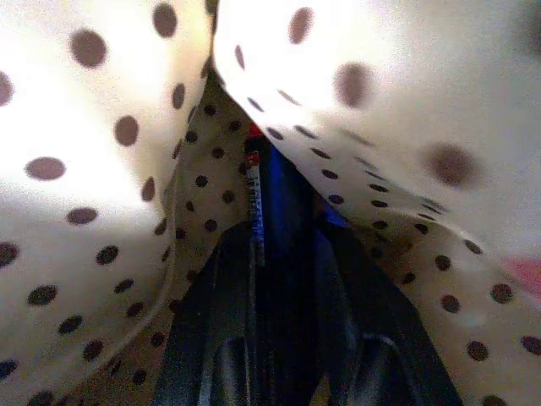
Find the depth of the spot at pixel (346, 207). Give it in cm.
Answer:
9.5 cm
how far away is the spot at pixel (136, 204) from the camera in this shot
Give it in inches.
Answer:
2.6 in
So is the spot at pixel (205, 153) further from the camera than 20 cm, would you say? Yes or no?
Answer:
no
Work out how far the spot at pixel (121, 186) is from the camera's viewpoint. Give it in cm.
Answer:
6.2 cm
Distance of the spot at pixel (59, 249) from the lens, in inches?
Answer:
2.4 in
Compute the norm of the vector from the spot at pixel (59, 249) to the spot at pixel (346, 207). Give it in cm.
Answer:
7.0 cm
